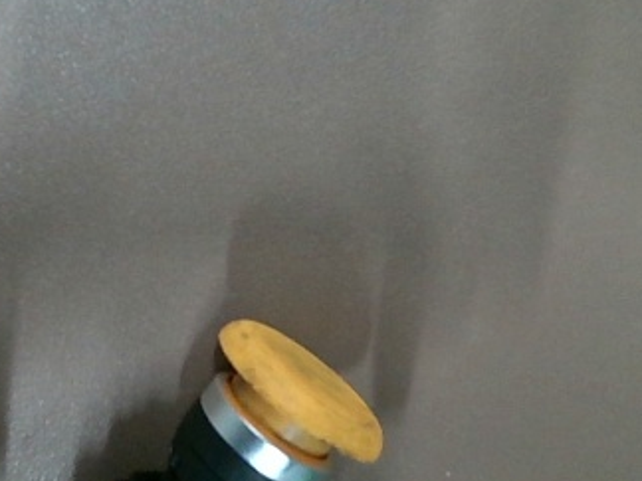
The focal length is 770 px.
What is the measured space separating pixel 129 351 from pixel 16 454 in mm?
34

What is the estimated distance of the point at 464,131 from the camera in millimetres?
171

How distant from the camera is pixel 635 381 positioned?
19.5 centimetres

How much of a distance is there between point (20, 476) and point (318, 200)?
8.8 cm

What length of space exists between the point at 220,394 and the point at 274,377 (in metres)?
0.013

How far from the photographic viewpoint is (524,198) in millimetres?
178

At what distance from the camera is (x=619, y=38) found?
6.91 inches

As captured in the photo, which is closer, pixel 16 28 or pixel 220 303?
pixel 16 28

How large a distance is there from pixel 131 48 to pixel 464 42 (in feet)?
0.230

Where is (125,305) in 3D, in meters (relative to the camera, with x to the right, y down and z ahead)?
(-0.041, 0.014, 0.160)

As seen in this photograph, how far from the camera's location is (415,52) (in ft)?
0.539

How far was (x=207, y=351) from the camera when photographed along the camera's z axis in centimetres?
16.6

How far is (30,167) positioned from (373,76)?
2.89 inches

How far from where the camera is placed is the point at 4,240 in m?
0.150

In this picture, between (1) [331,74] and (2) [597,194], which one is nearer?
(1) [331,74]

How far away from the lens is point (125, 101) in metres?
0.151

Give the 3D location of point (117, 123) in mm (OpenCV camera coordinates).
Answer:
(-41, -24, 152)

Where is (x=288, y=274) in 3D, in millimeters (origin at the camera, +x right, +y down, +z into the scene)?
(-7, 7, 167)

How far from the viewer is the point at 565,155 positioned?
178mm

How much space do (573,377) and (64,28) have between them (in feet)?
0.459

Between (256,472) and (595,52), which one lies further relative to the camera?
(595,52)
